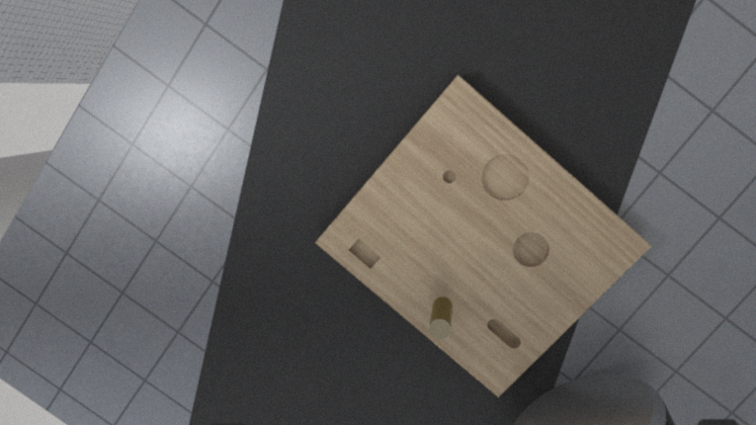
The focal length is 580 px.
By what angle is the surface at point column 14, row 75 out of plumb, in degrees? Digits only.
0
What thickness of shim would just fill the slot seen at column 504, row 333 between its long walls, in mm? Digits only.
7
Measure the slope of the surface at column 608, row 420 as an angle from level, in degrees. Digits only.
90
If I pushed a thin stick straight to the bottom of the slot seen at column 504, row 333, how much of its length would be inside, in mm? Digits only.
7
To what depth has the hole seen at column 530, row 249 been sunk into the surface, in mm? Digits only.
6
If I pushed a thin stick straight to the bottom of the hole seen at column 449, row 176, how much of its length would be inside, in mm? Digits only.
4
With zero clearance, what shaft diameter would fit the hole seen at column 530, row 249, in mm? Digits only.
19
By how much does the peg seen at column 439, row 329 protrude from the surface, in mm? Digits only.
30
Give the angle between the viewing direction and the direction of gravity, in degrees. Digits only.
15
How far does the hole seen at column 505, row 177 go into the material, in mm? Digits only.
3
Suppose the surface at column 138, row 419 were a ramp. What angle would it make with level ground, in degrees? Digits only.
0
